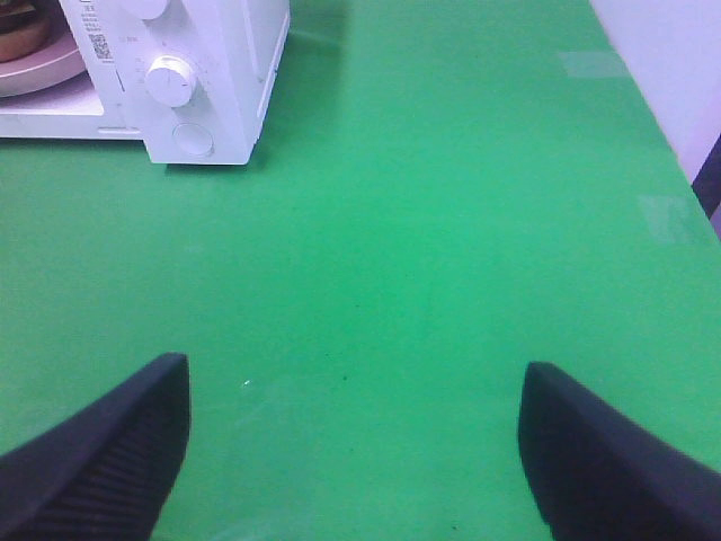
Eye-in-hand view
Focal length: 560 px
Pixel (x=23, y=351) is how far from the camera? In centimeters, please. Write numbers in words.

Forty-one centimetres.

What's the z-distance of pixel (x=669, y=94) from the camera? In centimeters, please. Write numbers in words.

Fifty-eight centimetres.

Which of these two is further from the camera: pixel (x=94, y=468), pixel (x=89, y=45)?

Pixel (x=89, y=45).

